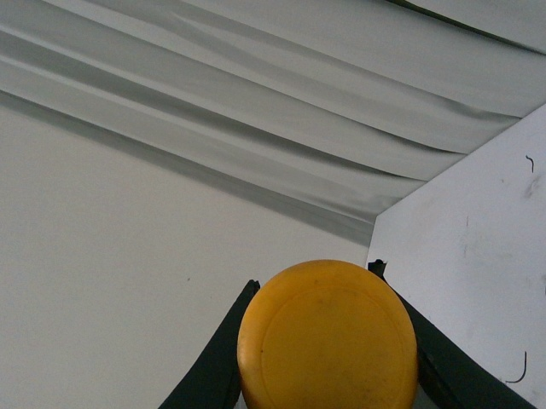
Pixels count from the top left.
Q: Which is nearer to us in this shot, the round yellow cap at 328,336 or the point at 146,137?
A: The round yellow cap at 328,336.
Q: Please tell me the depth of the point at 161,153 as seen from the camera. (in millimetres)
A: ~934 millimetres.
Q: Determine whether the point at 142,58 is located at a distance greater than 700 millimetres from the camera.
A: Nope.
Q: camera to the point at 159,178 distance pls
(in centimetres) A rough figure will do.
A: ~92 centimetres.
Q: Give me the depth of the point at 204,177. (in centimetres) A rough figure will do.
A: ~94 centimetres.
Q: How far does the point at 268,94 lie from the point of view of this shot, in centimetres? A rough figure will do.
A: ~58 centimetres.
